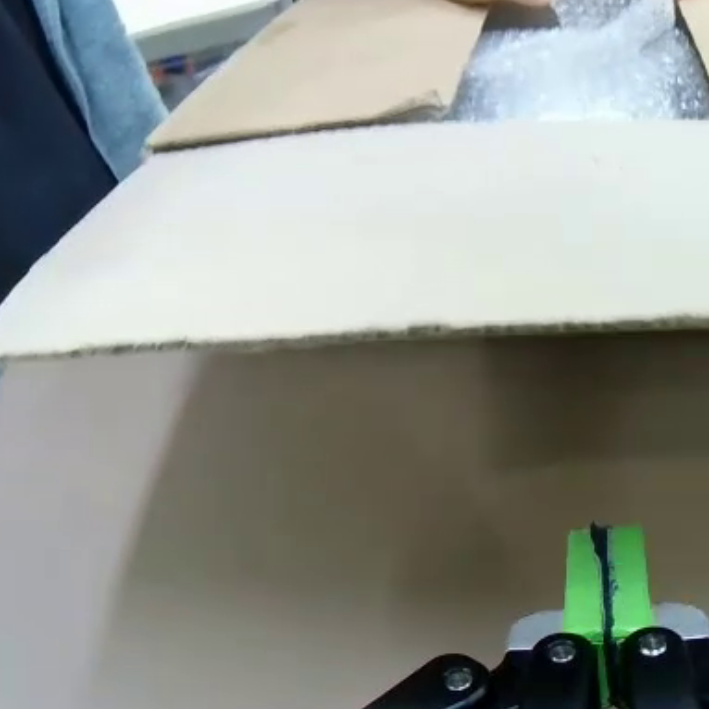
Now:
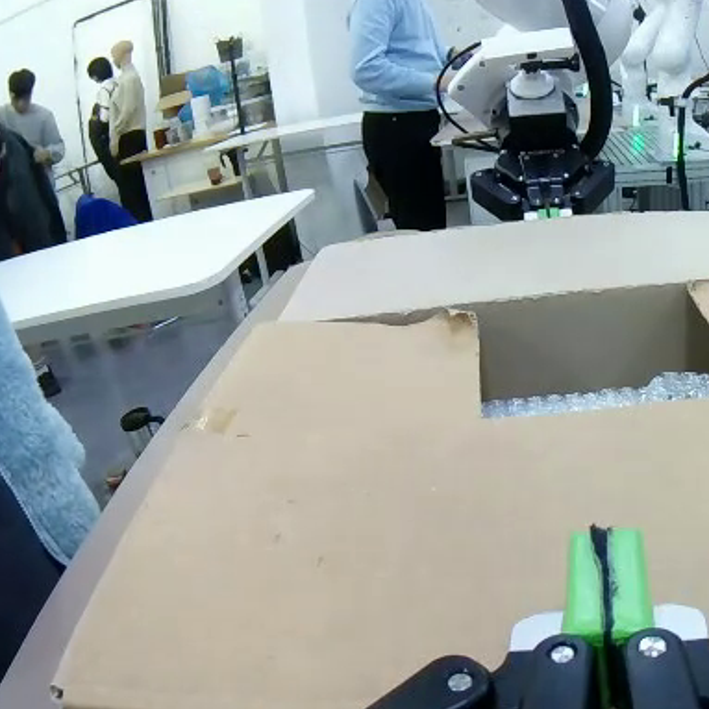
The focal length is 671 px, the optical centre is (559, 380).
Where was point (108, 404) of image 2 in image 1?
hidden
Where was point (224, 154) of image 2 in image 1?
out of view
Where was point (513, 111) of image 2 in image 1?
out of view
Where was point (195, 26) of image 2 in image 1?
out of view
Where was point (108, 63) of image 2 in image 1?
out of view
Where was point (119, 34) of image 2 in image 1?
out of view
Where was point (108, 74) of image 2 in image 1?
out of view
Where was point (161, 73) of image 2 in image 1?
out of view
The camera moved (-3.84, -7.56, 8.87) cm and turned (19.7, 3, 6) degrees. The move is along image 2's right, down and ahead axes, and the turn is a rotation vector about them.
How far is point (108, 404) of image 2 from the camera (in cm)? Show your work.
In image 1: hidden, so can't triangulate
Estimated depth ~ 245.6 cm
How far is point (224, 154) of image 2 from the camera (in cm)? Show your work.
In image 1: out of view, so can't triangulate
Estimated depth ~ 351.9 cm
